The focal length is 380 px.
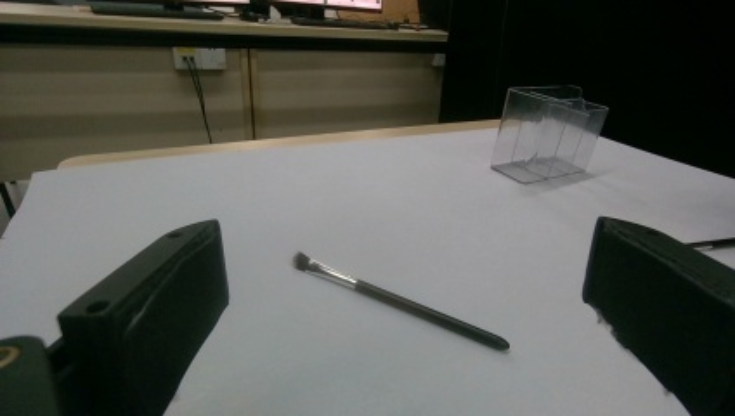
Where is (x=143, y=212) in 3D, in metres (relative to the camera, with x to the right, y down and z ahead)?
(-0.198, 0.003, 0.330)

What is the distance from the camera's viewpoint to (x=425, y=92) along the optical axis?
186.6 centimetres

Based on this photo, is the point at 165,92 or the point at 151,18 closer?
the point at 151,18

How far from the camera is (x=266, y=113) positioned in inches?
61.47

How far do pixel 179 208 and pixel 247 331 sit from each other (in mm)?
168

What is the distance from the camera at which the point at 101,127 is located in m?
1.285

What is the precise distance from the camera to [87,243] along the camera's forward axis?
0.286 meters

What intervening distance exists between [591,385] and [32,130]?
5.254ft

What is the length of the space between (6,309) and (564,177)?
0.536 metres

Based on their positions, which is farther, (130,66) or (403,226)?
(130,66)

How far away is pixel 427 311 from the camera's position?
24.3 cm

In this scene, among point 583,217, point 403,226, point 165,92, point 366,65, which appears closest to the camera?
point 403,226

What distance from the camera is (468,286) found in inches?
10.79

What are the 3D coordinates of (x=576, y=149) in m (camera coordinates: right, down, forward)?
(0.257, -0.073, 0.462)

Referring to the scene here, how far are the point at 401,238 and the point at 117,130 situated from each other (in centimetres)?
137.9

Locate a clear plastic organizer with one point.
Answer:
(548,134)

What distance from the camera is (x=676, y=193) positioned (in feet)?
1.488

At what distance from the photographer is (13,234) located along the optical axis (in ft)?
0.951
